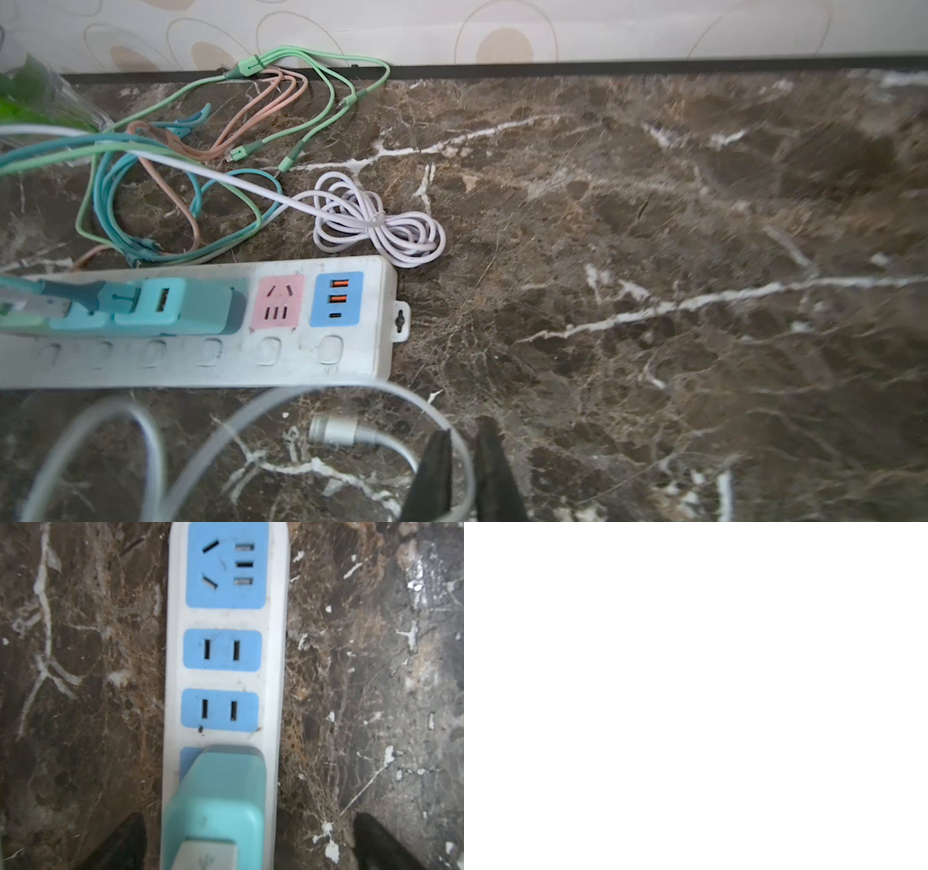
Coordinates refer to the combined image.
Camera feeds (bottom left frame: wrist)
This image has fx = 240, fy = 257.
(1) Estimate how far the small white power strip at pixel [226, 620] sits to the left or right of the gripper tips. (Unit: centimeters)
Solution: left: 1.0 cm
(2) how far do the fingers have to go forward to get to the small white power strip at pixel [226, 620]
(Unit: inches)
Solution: 1.6 in
